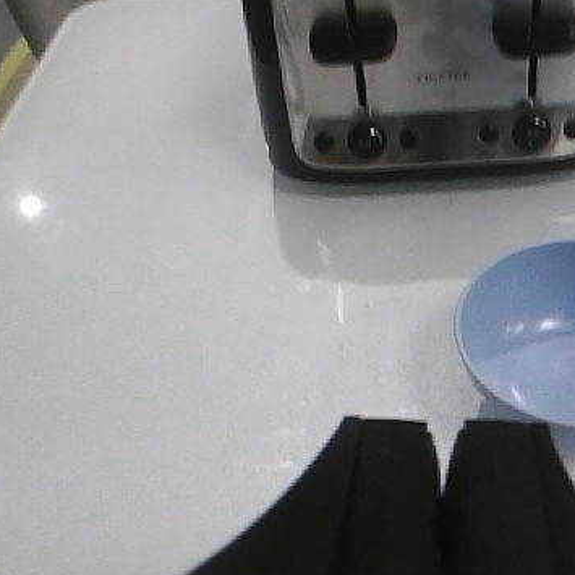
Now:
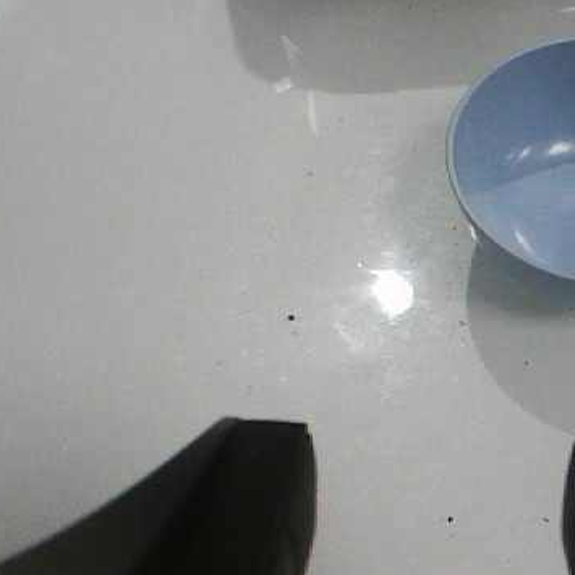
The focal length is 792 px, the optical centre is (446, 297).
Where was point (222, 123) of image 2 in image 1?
[268, 308]
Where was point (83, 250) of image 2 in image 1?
[148, 411]
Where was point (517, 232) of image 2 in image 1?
[514, 389]
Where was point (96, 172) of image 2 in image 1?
[162, 348]
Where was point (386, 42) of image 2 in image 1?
[404, 245]
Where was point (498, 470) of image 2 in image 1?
out of view
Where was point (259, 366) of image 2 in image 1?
hidden
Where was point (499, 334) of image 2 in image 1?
hidden
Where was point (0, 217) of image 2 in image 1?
[79, 385]
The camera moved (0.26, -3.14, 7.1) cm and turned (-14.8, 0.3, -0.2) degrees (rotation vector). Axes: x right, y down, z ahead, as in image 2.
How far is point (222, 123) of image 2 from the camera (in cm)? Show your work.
Same point in image 1: (268, 308)
Lens distortion: small
With the camera's turn undone = (268, 308) rotated by (14.8, -0.3, 0.2) degrees = (258, 99)
Disparity in x = 258 - 222 = 36 px
Pixels from centre = 258 - 446 = -188 px
Depth = (focal length * move right - pixels from centre * move ahead) / disparity = (792 * 0.26 - (-188) * 7.1) / 36 = (205.92 - (-1334.8)) / 36 = 1540.72 / 36 = 42.8 cm
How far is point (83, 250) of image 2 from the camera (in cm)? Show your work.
Same point in image 1: (148, 411)
Lens distortion: small
With the camera's turn undone = (148, 411) rotated by (14.8, -0.3, 0.2) degrees = (144, 204)
Disparity in x = 144 - 83 = 61 px
Pixels from centre = 144 - 446 = -302 px
Depth = (focal length * move right - pixels from centre * move ahead) / disparity = (792 * 0.26 - (-302) * 7.1) / 61 = (205.92 - (-2144.2)) / 61 = 2350.12 / 61 = 38.5 cm
